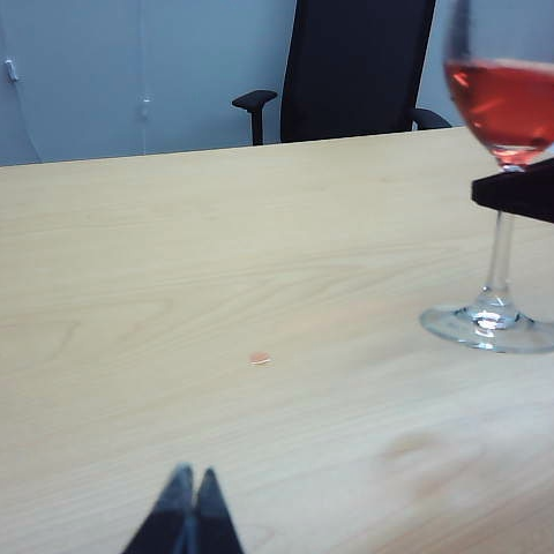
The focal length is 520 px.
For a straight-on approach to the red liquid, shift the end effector 13 cm right and 3 cm up.
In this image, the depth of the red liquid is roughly 23 cm.
